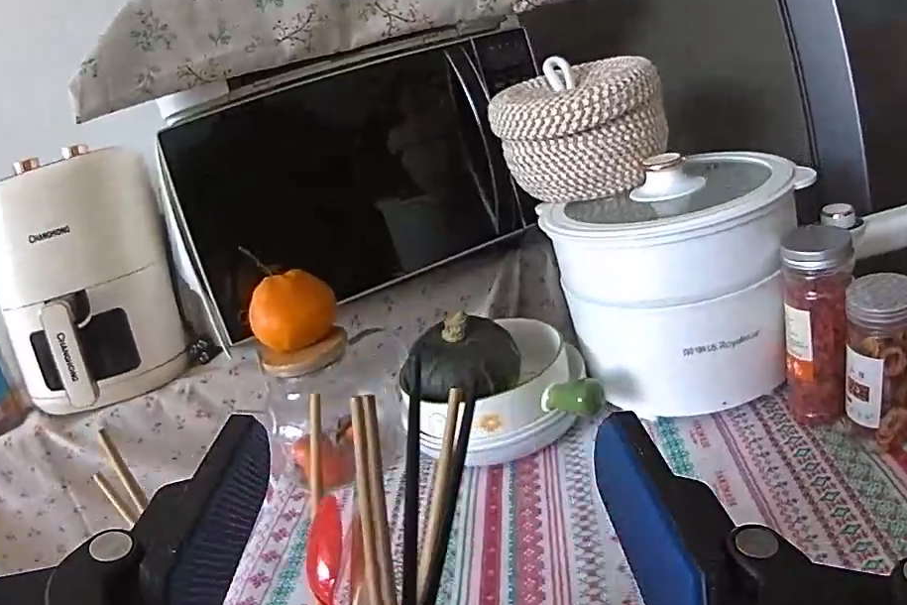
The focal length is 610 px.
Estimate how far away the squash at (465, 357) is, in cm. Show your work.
Real size ≈ 9.3 cm
Edges: (409, 357), (519, 357)
Apparent size = 519 − 409 = 110 px
Depth = focal length × real size / apparent size = 610 × 9.3 / 110 = 51.6 cm
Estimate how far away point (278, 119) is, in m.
0.61
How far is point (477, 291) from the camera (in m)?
0.76
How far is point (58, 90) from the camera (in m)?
0.78
